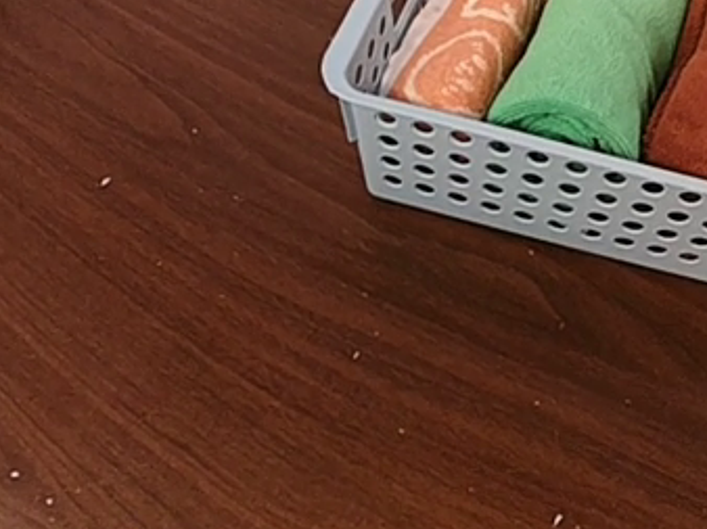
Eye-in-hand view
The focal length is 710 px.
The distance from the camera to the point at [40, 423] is 29.2 cm.
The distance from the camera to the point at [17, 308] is 31.9 cm.
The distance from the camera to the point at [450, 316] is 30.1 cm.
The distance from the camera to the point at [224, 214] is 33.4 cm.
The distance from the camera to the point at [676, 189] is 23.3 cm.
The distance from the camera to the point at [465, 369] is 29.0 cm.
